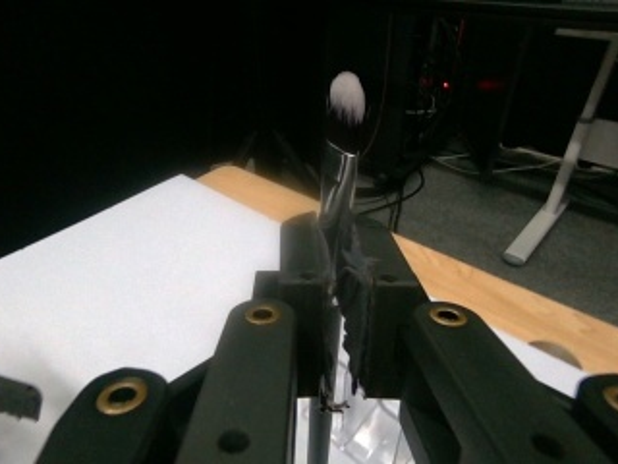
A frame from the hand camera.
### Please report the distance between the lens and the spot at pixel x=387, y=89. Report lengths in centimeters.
About 152.5 cm

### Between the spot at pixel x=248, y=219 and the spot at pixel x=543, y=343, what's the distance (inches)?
About 14.4 in

